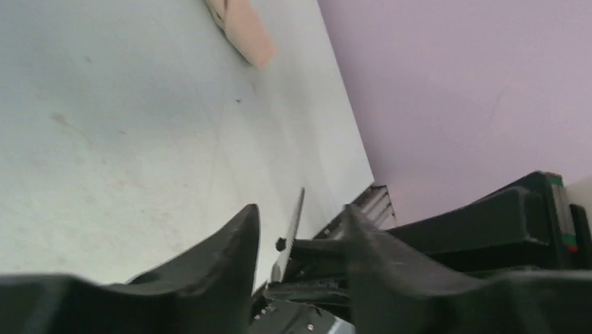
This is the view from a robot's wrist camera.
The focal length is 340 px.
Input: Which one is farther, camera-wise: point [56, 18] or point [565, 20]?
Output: point [565, 20]
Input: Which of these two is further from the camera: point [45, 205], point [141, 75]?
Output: point [141, 75]
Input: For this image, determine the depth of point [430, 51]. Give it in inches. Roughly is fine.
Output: 28
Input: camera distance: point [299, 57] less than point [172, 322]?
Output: No.
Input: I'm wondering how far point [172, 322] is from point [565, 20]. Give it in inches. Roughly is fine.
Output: 31
